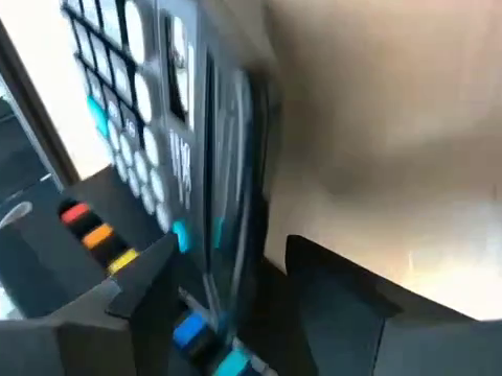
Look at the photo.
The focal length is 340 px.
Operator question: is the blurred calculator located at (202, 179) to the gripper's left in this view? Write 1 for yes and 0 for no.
1
